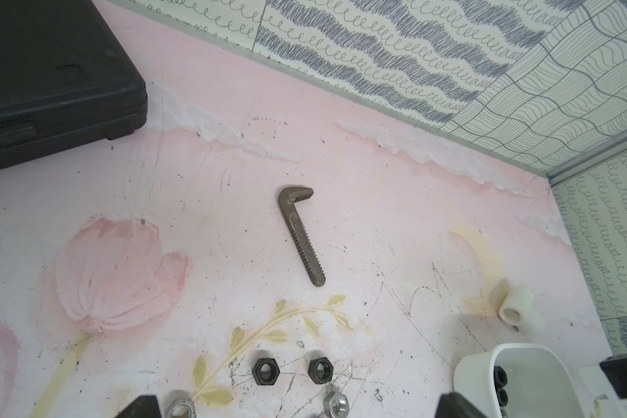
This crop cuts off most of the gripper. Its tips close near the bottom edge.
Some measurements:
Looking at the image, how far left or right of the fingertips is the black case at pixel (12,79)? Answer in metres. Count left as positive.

+0.257

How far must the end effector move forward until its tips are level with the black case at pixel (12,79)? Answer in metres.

0.235

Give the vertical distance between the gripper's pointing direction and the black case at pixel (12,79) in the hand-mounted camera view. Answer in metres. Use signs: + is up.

+0.093

